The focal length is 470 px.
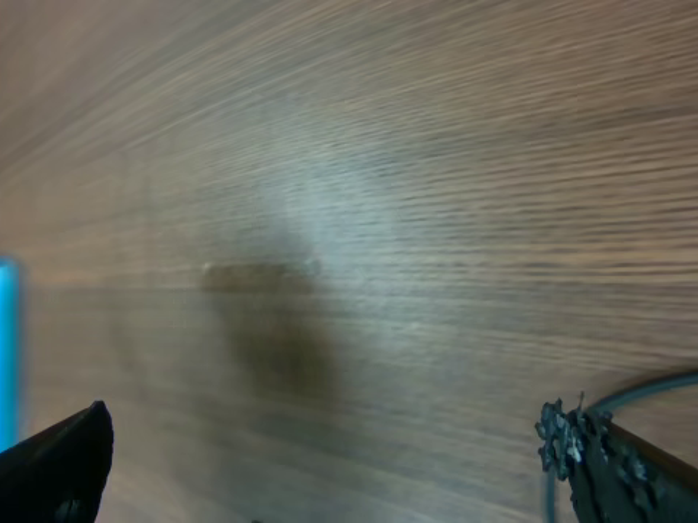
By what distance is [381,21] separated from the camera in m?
0.213

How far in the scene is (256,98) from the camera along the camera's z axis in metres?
0.260

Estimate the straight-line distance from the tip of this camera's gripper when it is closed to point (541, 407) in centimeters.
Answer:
10.1

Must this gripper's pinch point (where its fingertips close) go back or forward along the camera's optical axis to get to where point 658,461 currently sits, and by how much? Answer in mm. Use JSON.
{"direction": "back", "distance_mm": 23}

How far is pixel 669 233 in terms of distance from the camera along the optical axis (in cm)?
14.6

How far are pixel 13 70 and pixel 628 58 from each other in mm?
572

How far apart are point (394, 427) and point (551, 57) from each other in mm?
156

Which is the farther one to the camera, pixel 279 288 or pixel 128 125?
pixel 128 125

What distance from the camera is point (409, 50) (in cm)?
20.4

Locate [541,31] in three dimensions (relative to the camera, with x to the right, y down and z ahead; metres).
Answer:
(0.070, -0.084, 0.172)

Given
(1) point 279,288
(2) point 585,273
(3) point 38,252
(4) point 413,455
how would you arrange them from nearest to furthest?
(2) point 585,273 < (4) point 413,455 < (1) point 279,288 < (3) point 38,252

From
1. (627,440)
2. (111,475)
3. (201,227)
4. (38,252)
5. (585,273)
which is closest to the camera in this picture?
(627,440)

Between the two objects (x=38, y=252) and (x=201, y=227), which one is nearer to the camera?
(x=201, y=227)

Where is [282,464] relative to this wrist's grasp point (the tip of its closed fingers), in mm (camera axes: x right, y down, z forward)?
(-31, 67, 141)

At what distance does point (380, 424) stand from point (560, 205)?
4.53 inches

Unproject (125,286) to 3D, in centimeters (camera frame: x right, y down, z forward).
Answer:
(-15.9, 1.8, 33.1)

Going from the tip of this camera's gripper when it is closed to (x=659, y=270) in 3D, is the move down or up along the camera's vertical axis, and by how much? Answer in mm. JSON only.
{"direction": "up", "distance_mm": 32}

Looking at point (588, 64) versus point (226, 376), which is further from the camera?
point (226, 376)

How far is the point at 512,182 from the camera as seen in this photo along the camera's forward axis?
0.575ft

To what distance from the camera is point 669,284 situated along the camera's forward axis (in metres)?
0.146

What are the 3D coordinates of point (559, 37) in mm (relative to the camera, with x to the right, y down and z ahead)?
(75, -80, 168)

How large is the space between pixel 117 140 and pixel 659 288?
35.2 cm

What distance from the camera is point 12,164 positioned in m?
0.476

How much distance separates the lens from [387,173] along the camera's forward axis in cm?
20.7

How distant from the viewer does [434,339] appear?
19.1 centimetres
